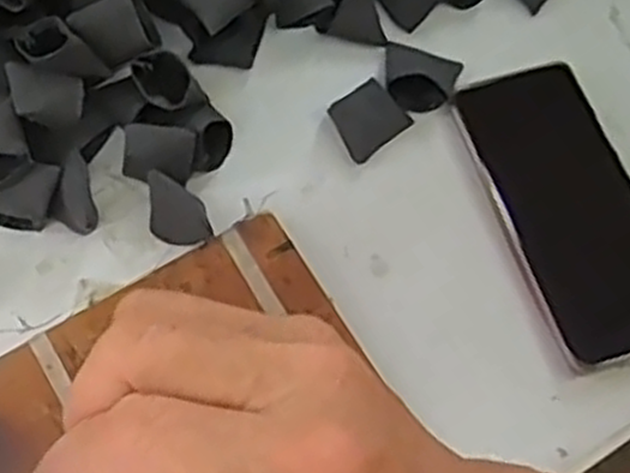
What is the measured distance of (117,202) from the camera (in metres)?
0.464

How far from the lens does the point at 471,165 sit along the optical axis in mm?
506

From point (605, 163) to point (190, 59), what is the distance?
233 millimetres

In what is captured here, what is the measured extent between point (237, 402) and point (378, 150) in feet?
1.092

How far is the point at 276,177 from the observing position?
1.595 feet

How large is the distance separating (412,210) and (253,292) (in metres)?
0.100

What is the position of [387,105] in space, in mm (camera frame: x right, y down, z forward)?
(38, -72, 500)

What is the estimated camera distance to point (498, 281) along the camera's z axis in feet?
1.611

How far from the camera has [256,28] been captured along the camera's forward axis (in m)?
0.499

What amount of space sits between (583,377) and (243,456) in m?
0.346

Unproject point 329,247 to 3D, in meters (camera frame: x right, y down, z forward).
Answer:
(0.006, 0.005, 0.484)

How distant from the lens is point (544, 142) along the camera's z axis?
1.693ft

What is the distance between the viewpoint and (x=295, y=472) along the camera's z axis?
171 mm

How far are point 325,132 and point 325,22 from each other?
0.067 m

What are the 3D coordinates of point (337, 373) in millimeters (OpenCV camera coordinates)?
(4, 28, 188)

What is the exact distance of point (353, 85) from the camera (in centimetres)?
50.0

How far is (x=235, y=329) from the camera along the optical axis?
0.646 feet

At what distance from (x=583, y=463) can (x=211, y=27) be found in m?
0.282
